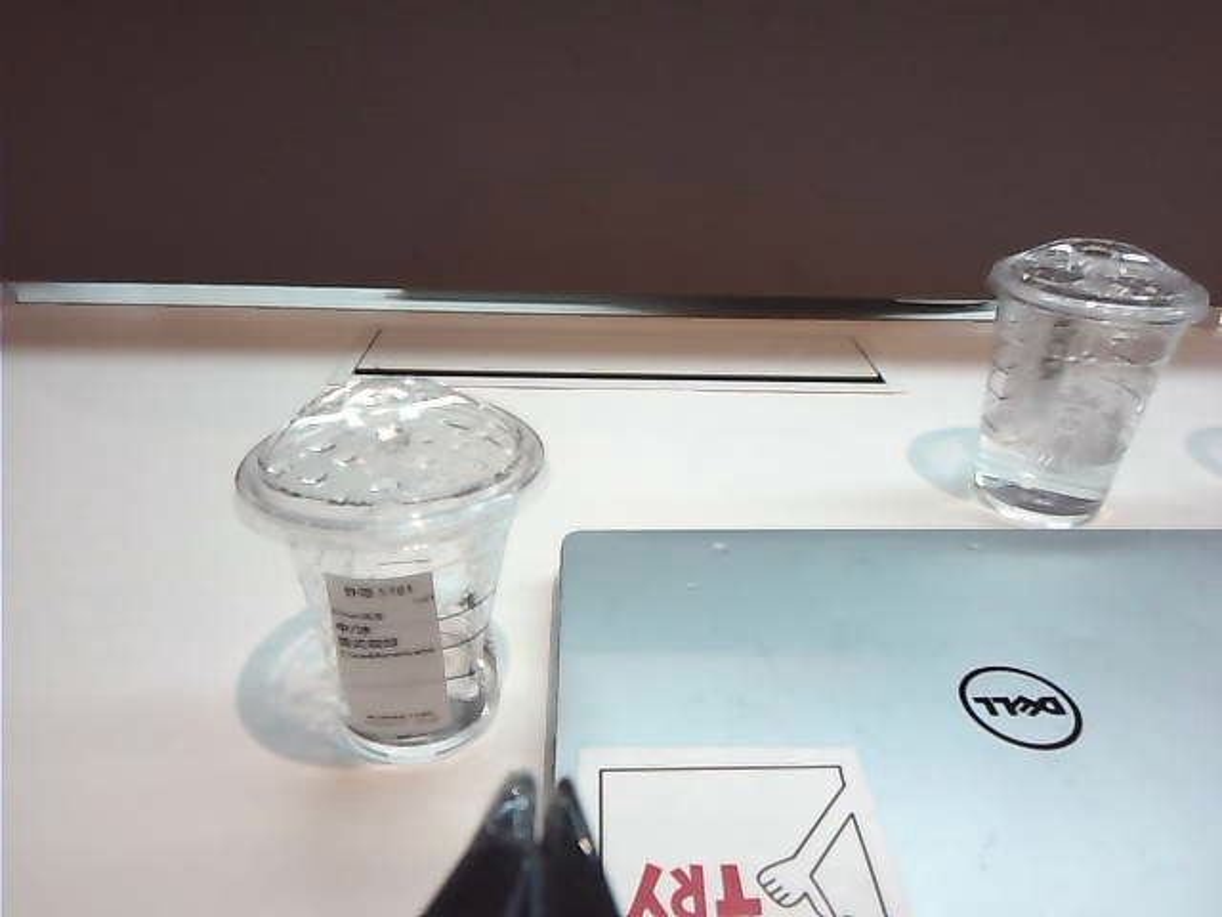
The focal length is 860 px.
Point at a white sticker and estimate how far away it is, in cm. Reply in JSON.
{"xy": [384, 619], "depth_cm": 26.4}
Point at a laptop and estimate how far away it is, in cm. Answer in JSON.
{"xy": [1020, 682], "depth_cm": 31.9}
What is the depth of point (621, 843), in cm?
25.3
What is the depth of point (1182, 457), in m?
0.531
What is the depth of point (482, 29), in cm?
61.5
